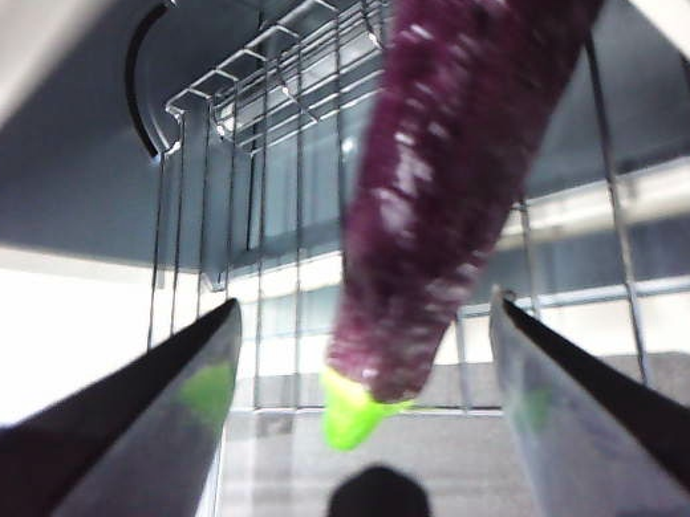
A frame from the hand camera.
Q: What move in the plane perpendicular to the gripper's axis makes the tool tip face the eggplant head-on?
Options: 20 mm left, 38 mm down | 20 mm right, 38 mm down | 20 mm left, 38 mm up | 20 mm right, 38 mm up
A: 20 mm right, 38 mm up
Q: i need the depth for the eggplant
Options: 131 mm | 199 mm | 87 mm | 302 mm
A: 131 mm
